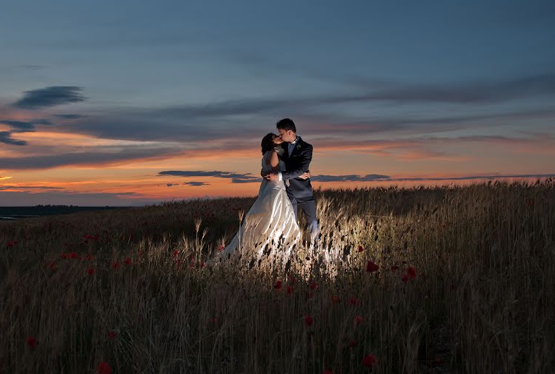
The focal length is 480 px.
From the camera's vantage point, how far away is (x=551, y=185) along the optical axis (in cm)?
1270

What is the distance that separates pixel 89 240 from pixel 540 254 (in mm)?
8558

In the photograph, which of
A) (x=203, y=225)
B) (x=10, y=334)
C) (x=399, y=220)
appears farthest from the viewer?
(x=203, y=225)

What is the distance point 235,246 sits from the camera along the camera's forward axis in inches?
324

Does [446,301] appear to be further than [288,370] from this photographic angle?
Yes

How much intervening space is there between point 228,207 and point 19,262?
10.2 meters

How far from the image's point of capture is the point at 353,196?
52.1 ft

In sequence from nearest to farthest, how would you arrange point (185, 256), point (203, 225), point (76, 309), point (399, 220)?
point (76, 309)
point (185, 256)
point (399, 220)
point (203, 225)

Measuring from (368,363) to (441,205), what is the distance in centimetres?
739

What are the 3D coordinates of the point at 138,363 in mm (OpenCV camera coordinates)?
(-1058, 1345, 3659)

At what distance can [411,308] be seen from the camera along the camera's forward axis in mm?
4670

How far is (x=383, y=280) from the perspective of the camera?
5204 millimetres

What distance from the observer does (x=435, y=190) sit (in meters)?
16.8

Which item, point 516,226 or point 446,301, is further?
point 516,226

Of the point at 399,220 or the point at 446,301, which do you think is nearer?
the point at 446,301

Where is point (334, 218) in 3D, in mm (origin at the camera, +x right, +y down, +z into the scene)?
(1205, 673, 10126)

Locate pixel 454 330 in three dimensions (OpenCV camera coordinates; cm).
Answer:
(153, 124, 417)

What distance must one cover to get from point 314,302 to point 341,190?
13.6 metres

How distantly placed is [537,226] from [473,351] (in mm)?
5103

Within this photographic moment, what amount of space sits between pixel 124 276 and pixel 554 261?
18.2 ft

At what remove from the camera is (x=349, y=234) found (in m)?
8.17

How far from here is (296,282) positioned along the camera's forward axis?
5301mm

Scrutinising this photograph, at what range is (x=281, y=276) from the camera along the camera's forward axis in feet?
20.1
